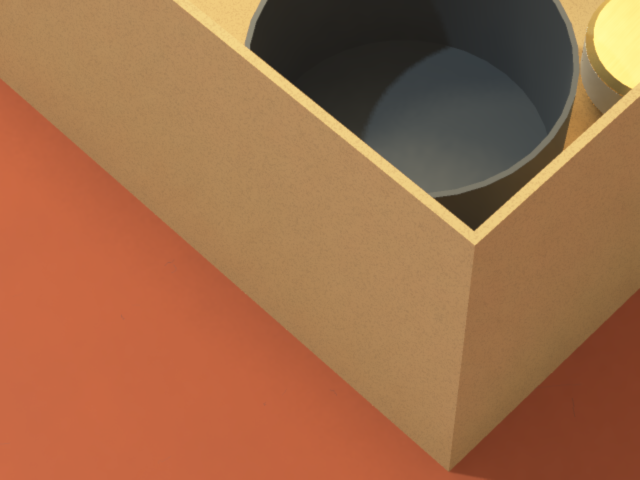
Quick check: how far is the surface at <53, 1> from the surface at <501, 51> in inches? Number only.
10
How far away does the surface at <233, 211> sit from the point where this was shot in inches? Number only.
37
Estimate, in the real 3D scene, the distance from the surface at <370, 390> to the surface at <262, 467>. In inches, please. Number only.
3
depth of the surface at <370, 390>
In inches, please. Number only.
38
